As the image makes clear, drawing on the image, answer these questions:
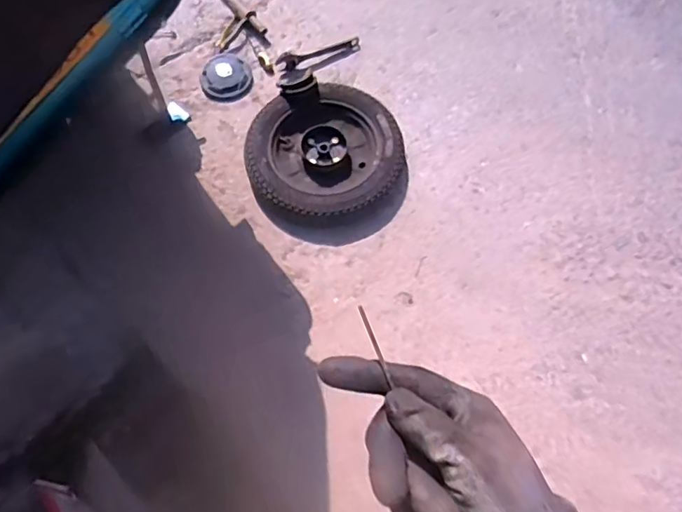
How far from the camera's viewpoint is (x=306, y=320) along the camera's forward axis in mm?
1437

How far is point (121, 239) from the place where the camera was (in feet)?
4.936

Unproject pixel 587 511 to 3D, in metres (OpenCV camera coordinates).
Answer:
(0.552, 0.575, 1.304)

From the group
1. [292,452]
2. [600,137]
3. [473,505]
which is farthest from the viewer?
[600,137]

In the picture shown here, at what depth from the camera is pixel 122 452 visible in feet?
4.298

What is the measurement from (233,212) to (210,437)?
601 millimetres

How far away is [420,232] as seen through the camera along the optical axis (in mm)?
1538

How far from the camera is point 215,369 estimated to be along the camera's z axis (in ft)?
4.646

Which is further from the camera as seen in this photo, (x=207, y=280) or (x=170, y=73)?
(x=170, y=73)

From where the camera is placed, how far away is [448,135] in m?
1.671

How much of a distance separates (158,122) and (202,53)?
309 millimetres

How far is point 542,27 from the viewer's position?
6.095ft

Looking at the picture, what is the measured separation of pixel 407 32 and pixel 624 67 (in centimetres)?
68.5

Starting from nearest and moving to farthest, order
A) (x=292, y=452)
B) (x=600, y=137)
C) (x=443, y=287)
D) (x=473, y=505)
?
(x=473, y=505)
(x=292, y=452)
(x=443, y=287)
(x=600, y=137)

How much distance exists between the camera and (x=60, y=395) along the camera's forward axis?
1314mm

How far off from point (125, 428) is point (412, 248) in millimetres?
873

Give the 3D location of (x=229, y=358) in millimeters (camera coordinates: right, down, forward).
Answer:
(-293, 266, 1426)

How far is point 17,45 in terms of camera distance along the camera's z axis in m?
0.866

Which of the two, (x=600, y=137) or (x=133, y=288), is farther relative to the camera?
(x=600, y=137)

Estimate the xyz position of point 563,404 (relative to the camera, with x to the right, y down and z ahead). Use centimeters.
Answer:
(53.5, 35.9, 139.0)

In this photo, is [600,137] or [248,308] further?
[600,137]

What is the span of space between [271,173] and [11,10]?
77.2cm

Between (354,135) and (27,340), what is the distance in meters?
1.037
